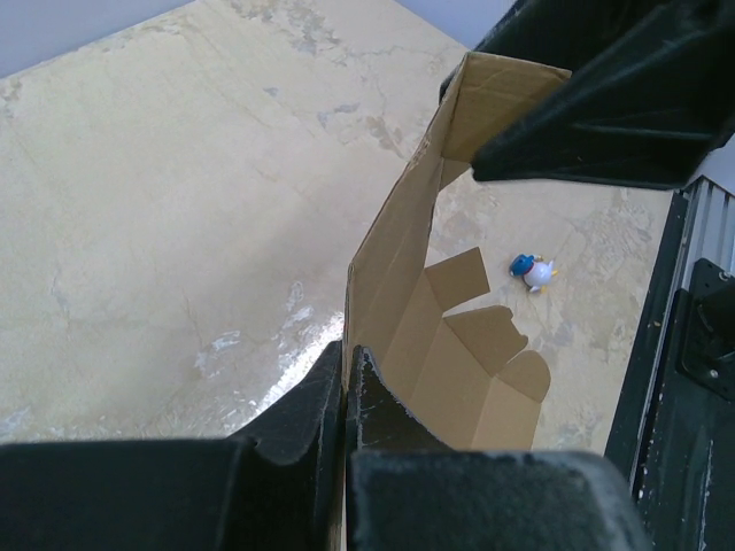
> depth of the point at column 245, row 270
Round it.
0.42 m
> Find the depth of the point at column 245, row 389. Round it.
0.36 m
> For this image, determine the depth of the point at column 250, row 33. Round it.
0.59 m
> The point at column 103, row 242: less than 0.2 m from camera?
no
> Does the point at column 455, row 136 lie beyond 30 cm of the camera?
no
